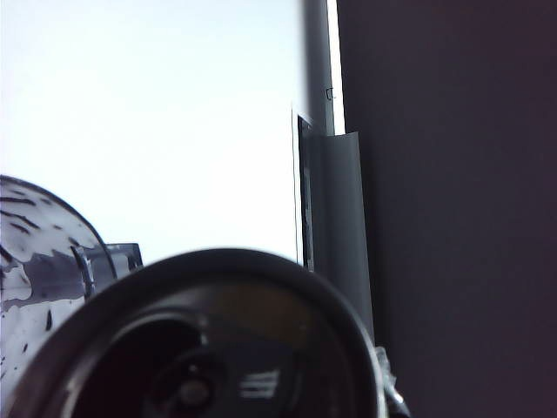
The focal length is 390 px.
* **point [393, 287] z distance from camera:** 533 mm
* **dist point [226, 259] to point [181, 97]:** 281 mm
* **point [181, 97] distance to camera:** 327 mm
* **point [353, 156] camera distance:** 572 mm
* **point [14, 334] distance from lens:** 146 mm
* **point [226, 259] depth (from camera):** 75 mm
